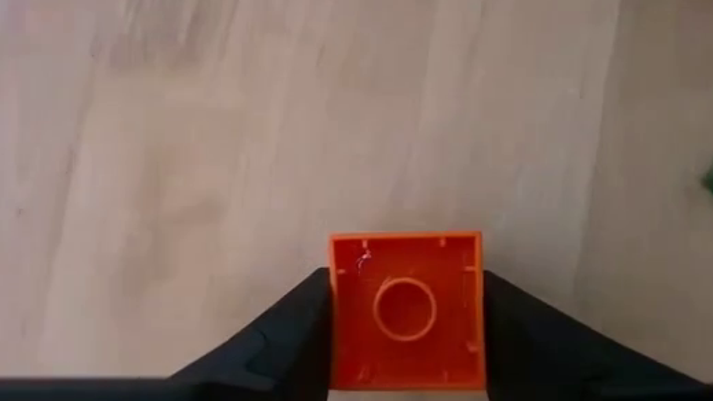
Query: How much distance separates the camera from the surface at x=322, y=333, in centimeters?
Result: The depth is 7.9 centimeters.
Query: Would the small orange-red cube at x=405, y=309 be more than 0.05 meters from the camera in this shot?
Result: Yes.
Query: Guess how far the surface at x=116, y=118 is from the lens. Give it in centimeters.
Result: It's roughly 12.8 centimeters from the lens.
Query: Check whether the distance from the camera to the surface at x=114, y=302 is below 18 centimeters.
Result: Yes.
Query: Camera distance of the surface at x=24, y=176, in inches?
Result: Around 5.1 inches.
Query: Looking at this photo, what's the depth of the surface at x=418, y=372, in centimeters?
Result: 8.8 centimeters or so.
